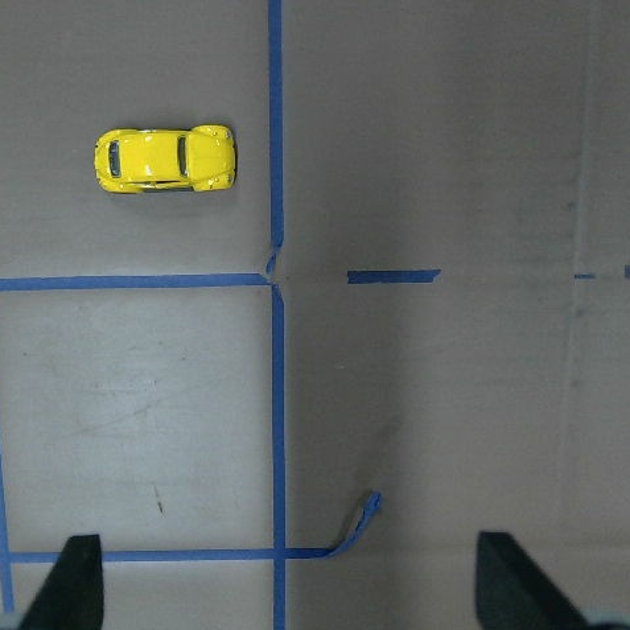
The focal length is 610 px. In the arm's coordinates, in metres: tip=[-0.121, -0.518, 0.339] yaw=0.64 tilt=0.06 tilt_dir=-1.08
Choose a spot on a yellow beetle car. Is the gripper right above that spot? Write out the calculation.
Yellow beetle car: pixel (138, 161)
Spot straight below the gripper: (264, 321)
Gap right in the image ≈ -0.091 m
Gap up in the image ≈ 0.125 m
Image right, in the arm's axes = (cos(yaw), sin(yaw)) = (cos(0.64), sin(0.64)) = (0.802, 0.597)
Image up, in the arm's axes = (-sin(yaw), cos(yaw)) = (-0.597, 0.802)
Move = gap right × image right + gap up × image up = -0.091 × (0.802, 0.597) + 0.125 × (-0.597, 0.802) = (-0.148, 0.046) m
New position = tip + move = (-0.121, -0.518) + (-0.148, 0.046) = (-0.269, -0.472) m
Length of the move = √((-0.148)² + 0.046²) = 0.155 m
Lined up (within 0.02 m)? 0.155 ≥ 0.02, so no
